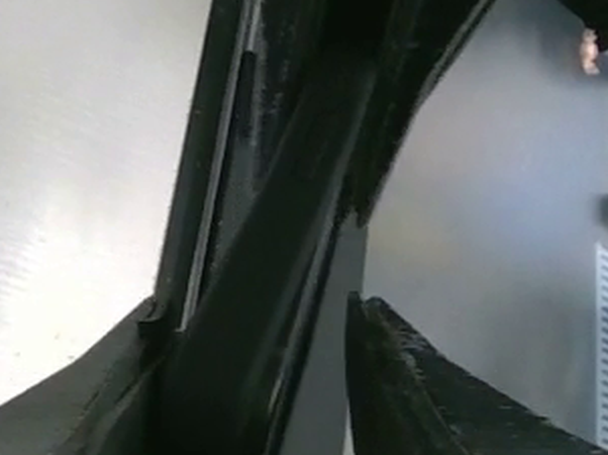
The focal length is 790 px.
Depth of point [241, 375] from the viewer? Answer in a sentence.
It's about 10.3cm away.

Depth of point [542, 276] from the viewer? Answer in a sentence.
It's about 72.9cm away.

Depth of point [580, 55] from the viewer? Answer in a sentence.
It's about 85.5cm away.

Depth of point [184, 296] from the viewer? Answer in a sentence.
It's about 46.9cm away.

